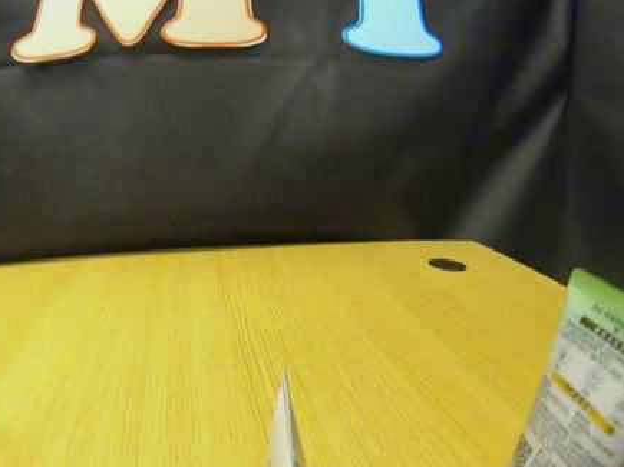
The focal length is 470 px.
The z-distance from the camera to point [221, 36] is 58.1 cm.
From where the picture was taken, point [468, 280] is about 56.3 cm away.
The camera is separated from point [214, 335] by 38.1 cm.
